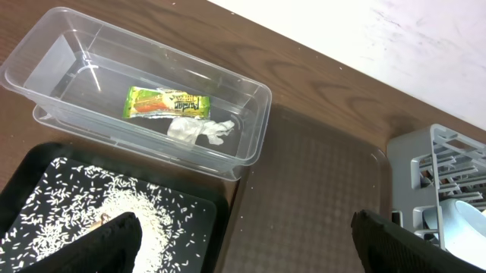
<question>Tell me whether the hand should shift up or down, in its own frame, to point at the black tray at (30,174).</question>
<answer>down</answer>
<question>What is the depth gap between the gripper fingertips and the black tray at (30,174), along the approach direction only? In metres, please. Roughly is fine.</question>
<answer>0.20 metres</answer>
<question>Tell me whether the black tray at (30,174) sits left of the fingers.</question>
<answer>yes</answer>
